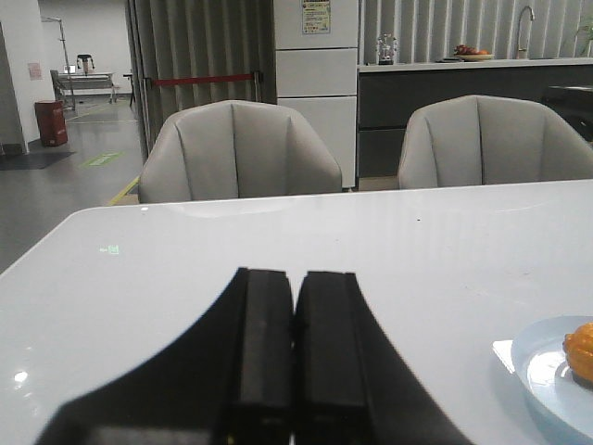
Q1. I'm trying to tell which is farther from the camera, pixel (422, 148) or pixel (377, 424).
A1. pixel (422, 148)

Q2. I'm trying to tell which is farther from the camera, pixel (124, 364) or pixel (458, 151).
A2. pixel (458, 151)

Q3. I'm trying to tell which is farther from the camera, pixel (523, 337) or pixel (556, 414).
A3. pixel (523, 337)

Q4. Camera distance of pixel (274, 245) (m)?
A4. 0.696 m

